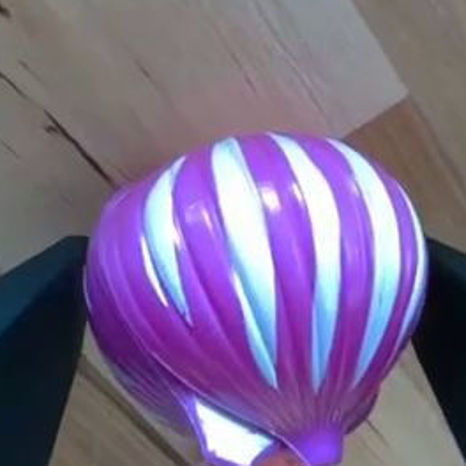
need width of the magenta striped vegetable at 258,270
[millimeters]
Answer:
46 mm
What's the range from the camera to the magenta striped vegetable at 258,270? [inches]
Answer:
3 in
